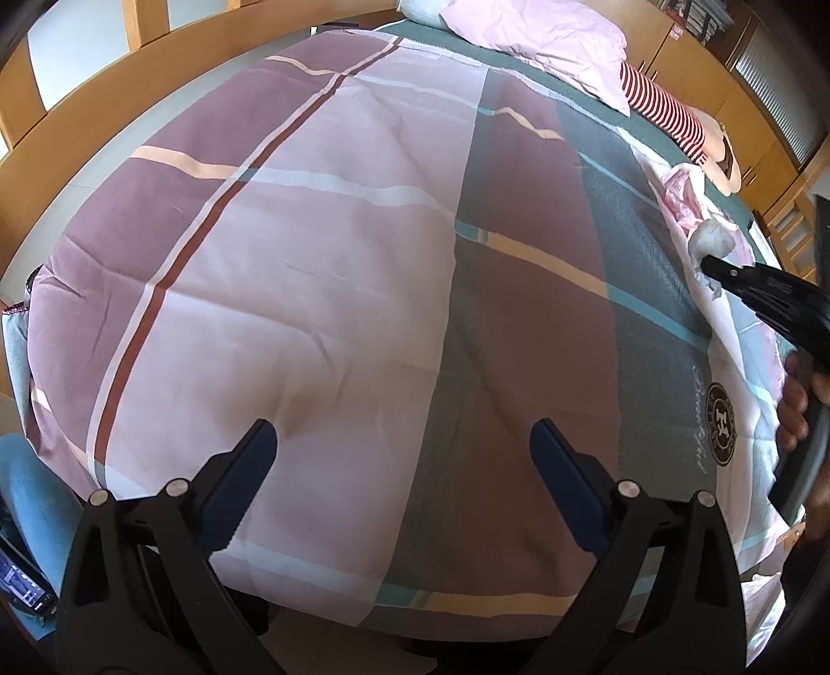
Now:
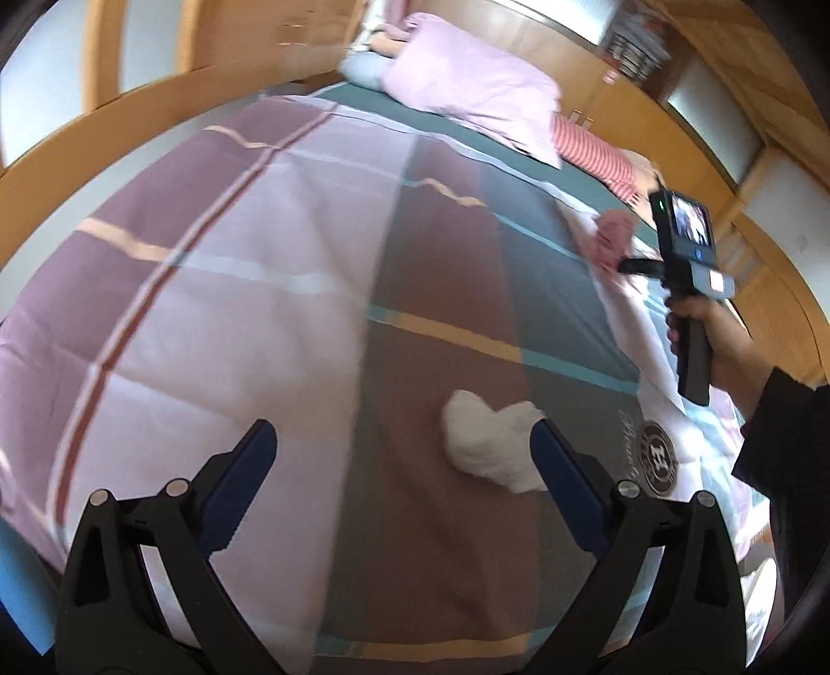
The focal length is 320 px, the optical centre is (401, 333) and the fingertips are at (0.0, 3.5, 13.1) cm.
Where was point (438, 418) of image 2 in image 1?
[530, 343]
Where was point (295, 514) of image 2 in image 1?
[375, 441]
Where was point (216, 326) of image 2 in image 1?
[290, 237]
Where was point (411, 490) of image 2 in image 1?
[502, 419]
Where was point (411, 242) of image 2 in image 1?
[494, 165]
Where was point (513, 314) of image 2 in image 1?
[598, 249]
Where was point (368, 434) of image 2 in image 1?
[458, 352]
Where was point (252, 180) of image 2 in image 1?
[322, 102]
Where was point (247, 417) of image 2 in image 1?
[326, 328]
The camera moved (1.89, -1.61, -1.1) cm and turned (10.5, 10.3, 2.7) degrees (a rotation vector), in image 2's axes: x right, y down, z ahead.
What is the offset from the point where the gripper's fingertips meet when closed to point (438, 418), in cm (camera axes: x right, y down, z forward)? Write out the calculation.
In image 1: (530, 343)
Lens distortion: too large to triangulate
Depth ≈ 18.0 cm
Right of the camera = (x - centre x) × depth / focal length = (438 - 401) × 18.0 / 320 = 2.1 cm
Down from the camera = (y - centre y) × depth / focal length = (418 - 333) × 18.0 / 320 = 4.8 cm
From the fingertips = (right, down, depth) - fingertips = (2.1, 4.8, 18.0) - (0.0, 3.5, 13.1) = (2.1, 1.3, 4.9) cm
Is that point where the fingertips would close? no
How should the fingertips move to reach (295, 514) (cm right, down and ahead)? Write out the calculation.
In image 1: (375, 441)
Lens distortion: too large to triangulate
Depth ≈ 12.6 cm
Right of the camera ≈ -5.0 cm
Down from the camera ≈ 8.5 cm
From the fingertips = (right, down, depth) - fingertips = (-5.0, 8.5, 12.6) - (0.0, 3.5, 13.1) = (-5.0, 5.0, -0.5) cm
Is that point where the fingertips would close? no
